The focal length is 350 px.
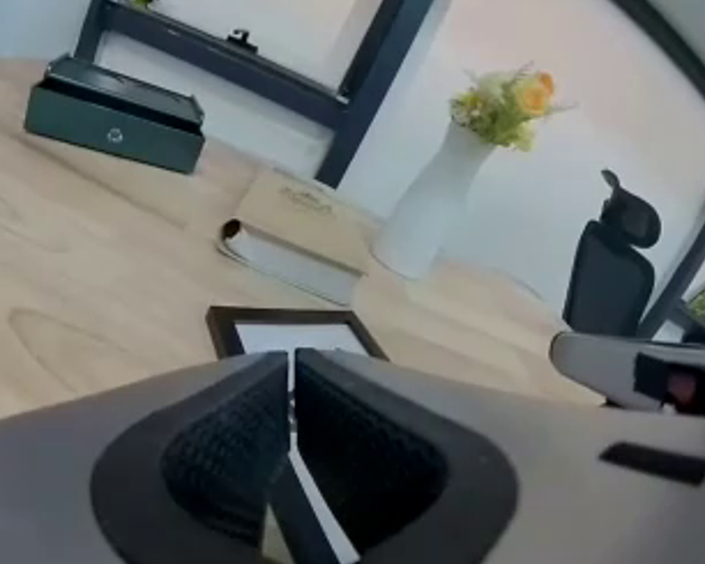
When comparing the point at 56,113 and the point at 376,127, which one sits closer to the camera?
the point at 56,113

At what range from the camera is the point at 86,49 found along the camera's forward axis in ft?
2.327

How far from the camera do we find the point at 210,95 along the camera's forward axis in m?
0.899

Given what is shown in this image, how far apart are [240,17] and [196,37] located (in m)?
0.199

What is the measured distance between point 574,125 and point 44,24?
1.719 meters

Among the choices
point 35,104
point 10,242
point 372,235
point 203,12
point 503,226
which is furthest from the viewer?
point 503,226

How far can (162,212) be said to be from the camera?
332mm

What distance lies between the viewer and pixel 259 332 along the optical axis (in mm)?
264

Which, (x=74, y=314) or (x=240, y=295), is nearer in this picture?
(x=74, y=314)

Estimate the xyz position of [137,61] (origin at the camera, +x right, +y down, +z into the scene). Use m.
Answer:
(-0.678, -0.679, 0.809)

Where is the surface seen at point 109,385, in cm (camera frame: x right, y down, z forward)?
(-13.4, 6.7, 17.3)

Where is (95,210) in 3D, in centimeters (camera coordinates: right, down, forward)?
(-24.3, -5.7, 27.0)

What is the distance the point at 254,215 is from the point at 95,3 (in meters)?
1.020

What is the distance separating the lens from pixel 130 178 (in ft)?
1.138

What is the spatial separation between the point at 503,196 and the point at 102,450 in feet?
4.262

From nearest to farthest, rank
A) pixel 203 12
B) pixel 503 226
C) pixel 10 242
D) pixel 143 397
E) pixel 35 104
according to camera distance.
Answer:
pixel 143 397 < pixel 10 242 < pixel 35 104 < pixel 203 12 < pixel 503 226

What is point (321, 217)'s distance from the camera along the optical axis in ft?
1.427

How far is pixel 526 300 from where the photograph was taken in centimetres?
78.3

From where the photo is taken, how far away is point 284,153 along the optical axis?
1.015 m

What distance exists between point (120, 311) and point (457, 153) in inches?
17.59

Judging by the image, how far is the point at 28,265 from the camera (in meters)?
0.185

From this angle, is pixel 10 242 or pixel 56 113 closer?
pixel 10 242

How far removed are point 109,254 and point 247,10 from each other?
1.062m
